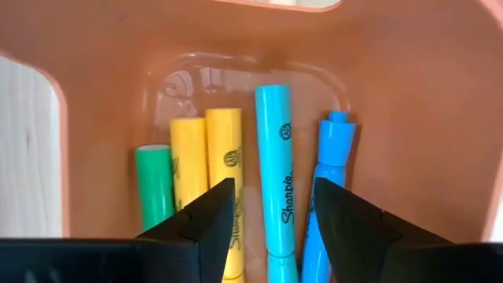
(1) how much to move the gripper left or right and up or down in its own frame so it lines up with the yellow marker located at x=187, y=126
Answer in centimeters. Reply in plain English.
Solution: The in-plane displacement from the gripper axis to the yellow marker located at x=187, y=126 amounts to 4.3 cm to the left and 2.0 cm up.
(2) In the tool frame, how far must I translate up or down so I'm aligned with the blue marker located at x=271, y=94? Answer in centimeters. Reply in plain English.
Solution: For the arm to point straight at the blue marker located at x=271, y=94, its up/down shift in the gripper's frame is 3.5 cm up.
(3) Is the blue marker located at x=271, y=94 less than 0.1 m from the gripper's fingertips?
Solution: yes
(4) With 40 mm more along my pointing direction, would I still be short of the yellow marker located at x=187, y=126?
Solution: no
